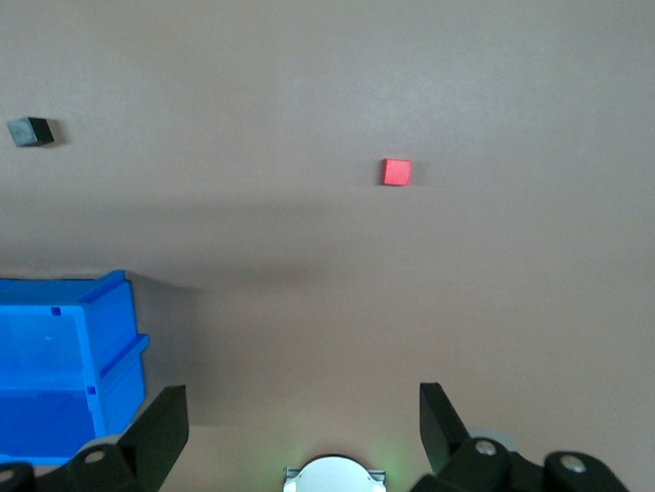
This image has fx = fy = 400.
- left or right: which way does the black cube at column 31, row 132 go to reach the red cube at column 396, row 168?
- right
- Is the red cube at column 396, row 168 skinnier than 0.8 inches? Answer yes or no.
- no
